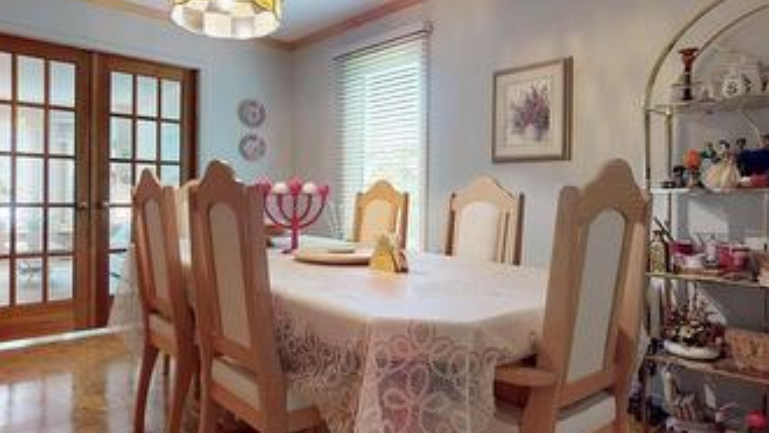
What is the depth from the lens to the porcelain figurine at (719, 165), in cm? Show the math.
Opposite edges: (723, 139), (723, 191)
Actual size across the view ~ 20.7 cm
Apparent size = 191 - 139 = 52 px
Focal length ~ 540 px
Distance = focal length * actual size / apparent size = 540 * 20.7 / 52 = 215.0 cm
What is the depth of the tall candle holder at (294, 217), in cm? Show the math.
Opposite edges: (258, 187), (329, 187)
Actual size across the view ~ 29.7 cm
Apparent size = 329 - 258 = 71 px
Distance = focal length * actual size / apparent size = 540 * 29.7 / 71 = 225.9 cm
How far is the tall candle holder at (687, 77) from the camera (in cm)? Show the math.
Opposite edges: (688, 46), (688, 101)
Actual size across the view ~ 23.3 cm
Apparent size = 101 - 46 = 55 px
Distance = focal length * actual size / apparent size = 540 * 23.3 / 55 = 228.8 cm
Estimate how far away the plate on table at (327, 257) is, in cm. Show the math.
Opposite edges: (292, 256), (370, 257)
Actual size across the view ~ 28.7 cm
Apparent size = sqrt((370 - 292)**2 + (257 - 256)**2) = 78 px
Distance = focal length * actual size / apparent size = 540 * 28.7 / 78 = 198.7 cm
